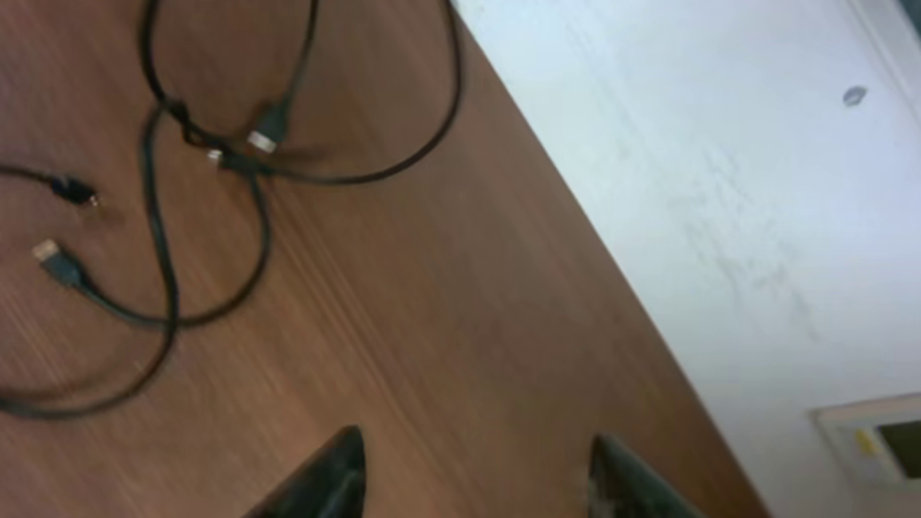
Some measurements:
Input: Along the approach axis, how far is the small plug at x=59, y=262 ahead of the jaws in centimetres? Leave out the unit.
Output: 23.2
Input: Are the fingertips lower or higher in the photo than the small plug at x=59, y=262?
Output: lower
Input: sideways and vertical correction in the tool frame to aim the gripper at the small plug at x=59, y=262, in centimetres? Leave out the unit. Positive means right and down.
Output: (-27.5, 6.0)
